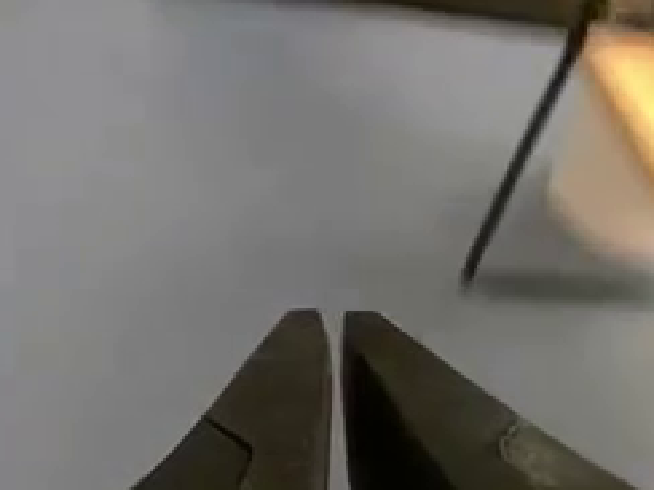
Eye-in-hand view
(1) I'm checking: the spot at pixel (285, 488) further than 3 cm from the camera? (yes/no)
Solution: yes
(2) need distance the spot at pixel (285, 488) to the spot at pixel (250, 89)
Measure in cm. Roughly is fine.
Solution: about 50 cm
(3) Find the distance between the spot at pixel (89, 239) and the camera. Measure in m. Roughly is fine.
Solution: about 0.42 m
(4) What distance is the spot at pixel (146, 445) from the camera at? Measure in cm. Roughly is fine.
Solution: about 35 cm
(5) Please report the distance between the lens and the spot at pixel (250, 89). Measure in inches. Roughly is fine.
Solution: about 22 in
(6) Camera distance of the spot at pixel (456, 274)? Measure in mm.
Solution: about 465 mm
